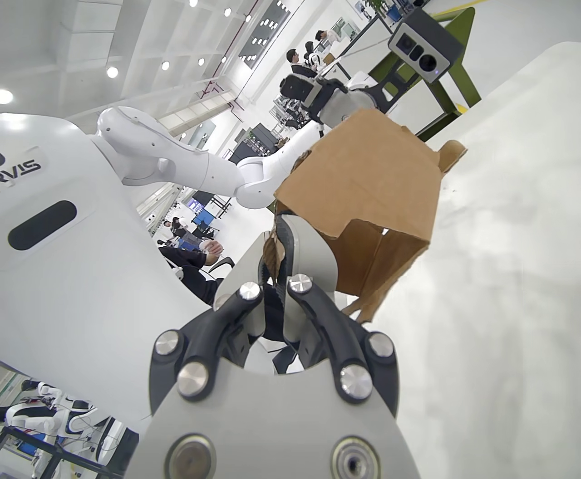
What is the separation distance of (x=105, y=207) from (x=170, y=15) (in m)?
5.790

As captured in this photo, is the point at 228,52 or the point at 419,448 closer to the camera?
the point at 419,448

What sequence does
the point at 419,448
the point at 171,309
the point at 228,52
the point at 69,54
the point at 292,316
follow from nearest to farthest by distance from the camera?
the point at 292,316 < the point at 419,448 < the point at 171,309 < the point at 69,54 < the point at 228,52

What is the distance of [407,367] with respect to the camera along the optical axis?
27.6 centimetres

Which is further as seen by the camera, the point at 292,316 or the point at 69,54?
the point at 69,54

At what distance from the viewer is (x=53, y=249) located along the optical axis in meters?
0.214

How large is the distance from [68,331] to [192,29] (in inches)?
254.77

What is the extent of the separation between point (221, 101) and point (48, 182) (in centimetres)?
674.3

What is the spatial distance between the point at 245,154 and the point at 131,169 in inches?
164.84

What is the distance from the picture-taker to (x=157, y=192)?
4.602m

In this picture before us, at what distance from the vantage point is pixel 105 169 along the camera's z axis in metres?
0.282

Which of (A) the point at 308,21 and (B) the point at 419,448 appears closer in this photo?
(B) the point at 419,448

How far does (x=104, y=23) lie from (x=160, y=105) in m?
1.955

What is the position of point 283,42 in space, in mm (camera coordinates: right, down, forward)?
(-20, -4699, 5303)

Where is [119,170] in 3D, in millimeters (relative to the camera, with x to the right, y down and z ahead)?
(-288, -101, 370)

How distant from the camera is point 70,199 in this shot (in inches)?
9.07

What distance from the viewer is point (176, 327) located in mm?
315

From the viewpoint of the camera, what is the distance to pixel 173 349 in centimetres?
6.6

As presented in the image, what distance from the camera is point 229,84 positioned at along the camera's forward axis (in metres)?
6.035

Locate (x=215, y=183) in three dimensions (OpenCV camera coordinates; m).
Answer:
(-0.154, -0.102, 0.486)

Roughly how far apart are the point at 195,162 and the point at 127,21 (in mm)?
5165

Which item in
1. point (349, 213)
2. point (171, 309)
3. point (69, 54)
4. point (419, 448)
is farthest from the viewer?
point (69, 54)

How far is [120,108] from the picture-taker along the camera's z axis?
368mm
